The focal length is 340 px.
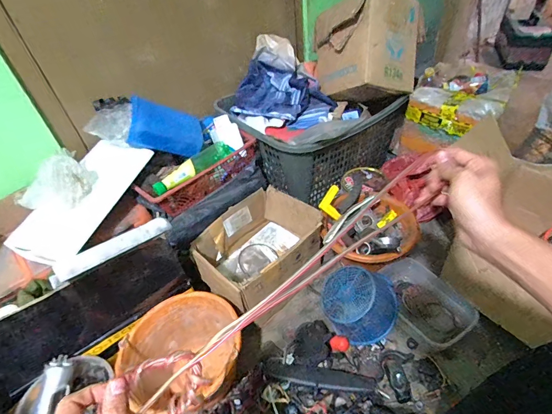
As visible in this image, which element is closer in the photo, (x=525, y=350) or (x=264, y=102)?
(x=525, y=350)

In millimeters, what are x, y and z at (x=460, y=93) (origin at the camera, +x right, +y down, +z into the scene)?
(548, -337, 975)

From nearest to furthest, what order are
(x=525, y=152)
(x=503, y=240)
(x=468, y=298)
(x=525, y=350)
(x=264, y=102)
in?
1. (x=503, y=240)
2. (x=525, y=350)
3. (x=468, y=298)
4. (x=264, y=102)
5. (x=525, y=152)

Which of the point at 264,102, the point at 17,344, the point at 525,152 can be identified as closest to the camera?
the point at 17,344

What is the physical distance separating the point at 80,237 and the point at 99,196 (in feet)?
0.331

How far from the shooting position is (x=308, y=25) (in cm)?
122.5

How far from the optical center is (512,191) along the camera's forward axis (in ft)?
3.130

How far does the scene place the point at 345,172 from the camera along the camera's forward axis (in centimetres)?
108.3

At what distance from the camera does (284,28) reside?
1159mm

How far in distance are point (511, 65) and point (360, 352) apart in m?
2.044

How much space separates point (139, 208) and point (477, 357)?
892 millimetres

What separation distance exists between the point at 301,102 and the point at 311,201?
0.310 meters

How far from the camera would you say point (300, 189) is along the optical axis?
1020mm

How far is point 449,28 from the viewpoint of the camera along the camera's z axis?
4.875ft

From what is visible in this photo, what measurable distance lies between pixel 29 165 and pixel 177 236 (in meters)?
0.371

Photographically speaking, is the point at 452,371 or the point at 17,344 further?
the point at 452,371

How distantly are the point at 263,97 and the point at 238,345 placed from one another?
0.780 meters

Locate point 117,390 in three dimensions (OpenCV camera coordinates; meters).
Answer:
(-0.135, 0.157, 0.292)

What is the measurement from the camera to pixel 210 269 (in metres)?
0.786

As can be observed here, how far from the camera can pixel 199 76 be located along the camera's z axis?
1.052 meters

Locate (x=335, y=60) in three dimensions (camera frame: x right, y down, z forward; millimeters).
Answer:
(186, -452, 1049)

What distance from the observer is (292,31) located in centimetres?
119.6

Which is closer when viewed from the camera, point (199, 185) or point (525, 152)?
point (199, 185)
